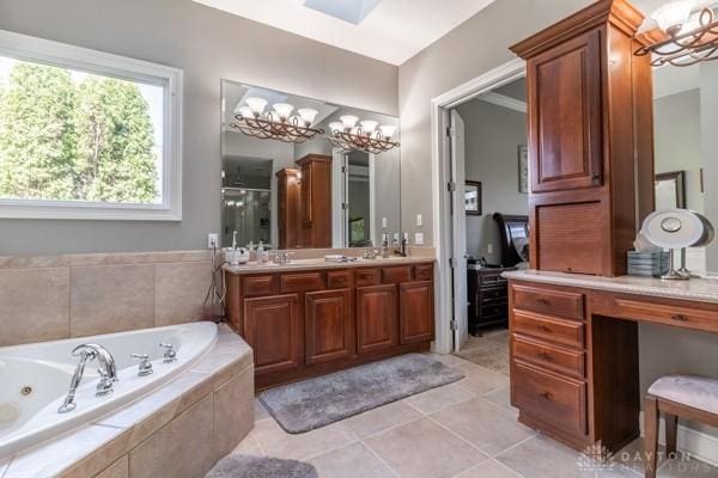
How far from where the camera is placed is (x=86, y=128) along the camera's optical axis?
247 cm

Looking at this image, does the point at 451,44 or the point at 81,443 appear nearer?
the point at 81,443

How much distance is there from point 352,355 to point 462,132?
253 centimetres

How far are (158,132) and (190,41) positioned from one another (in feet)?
2.57

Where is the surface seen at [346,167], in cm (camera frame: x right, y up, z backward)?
(-13, 74, -358)

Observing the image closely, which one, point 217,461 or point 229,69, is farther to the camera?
point 229,69

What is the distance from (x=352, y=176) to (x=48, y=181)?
243cm

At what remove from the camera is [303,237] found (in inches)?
128

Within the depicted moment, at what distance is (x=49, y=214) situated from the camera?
2.27m

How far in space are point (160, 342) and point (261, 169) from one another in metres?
1.59

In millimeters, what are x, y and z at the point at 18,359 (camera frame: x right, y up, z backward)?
(-1870, -661, -1888)

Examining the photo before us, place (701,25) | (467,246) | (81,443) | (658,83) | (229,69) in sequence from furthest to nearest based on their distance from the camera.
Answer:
(467,246), (229,69), (658,83), (701,25), (81,443)

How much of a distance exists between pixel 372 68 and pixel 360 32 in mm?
498

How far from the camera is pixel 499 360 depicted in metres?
3.11

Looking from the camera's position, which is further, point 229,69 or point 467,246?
point 467,246

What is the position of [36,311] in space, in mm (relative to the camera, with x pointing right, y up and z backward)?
(-2077, -466, -2213)

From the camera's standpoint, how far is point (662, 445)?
5.92 feet

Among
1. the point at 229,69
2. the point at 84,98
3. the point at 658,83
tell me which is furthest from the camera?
the point at 229,69

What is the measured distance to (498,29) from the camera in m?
2.75

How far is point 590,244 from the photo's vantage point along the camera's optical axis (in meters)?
1.90

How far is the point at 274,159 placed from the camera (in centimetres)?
313

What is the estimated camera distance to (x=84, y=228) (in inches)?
93.7

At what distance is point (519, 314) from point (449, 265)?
134cm
